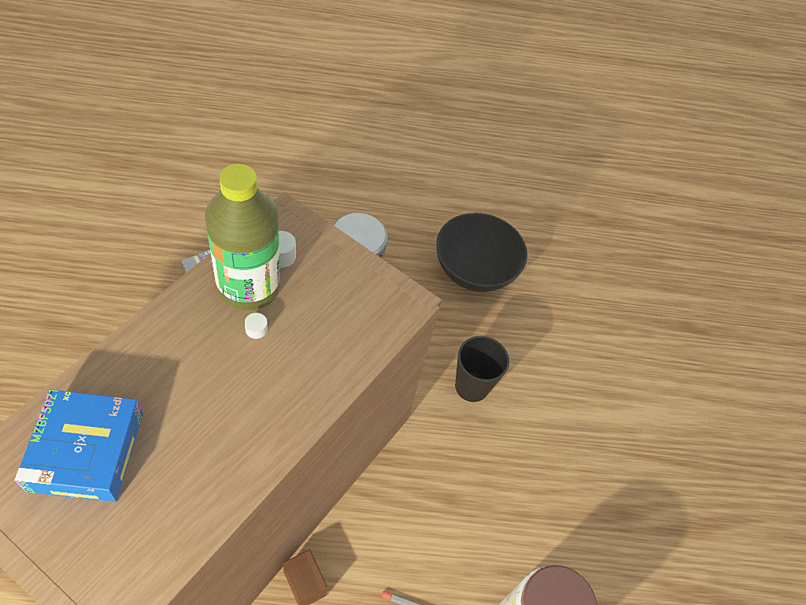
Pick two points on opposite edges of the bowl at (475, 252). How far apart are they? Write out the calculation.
True size ≈ 13.3 cm
Edge pixels: (437, 252), (526, 252)
Size in the image = 526 - 437 = 89 px
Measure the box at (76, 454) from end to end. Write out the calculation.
True size ≈ 8.4 cm
Edge pixels: (64, 496), (94, 394)
Size in the image = sqrt((94 - 64)^2 + (496 - 394)^2) = 106 px
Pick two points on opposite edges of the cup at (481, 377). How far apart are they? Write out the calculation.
True size ≈ 8.6 cm
Edge pixels: (479, 400), (485, 336)
Size in the image = sqrt((485 - 479)^2 + (400 - 336)^2) = 64 px
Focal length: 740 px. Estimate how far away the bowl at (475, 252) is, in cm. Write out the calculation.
Distance = focal length * true size / size in the image = 740 * 13.3 / 89 = 110.6 cm
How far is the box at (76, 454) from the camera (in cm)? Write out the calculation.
Distance = focal length * true size / size in the image = 740 * 8.4 / 106 = 58.6 cm
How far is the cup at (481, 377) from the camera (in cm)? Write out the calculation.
Distance = focal length * true size / size in the image = 740 * 8.6 / 64 = 99.4 cm
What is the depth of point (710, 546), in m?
0.93
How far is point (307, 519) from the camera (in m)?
0.82
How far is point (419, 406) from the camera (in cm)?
99.2
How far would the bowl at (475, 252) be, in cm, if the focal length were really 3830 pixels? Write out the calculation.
Distance = focal length * true size / size in the image = 3830 * 13.3 / 89 = 572.3 cm
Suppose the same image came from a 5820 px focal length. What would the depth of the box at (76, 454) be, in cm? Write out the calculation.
Distance = focal length * true size / size in the image = 5820 * 8.4 / 106 = 461.2 cm
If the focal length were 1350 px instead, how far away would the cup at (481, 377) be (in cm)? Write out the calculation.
Distance = focal length * true size / size in the image = 1350 * 8.6 / 64 = 181.4 cm
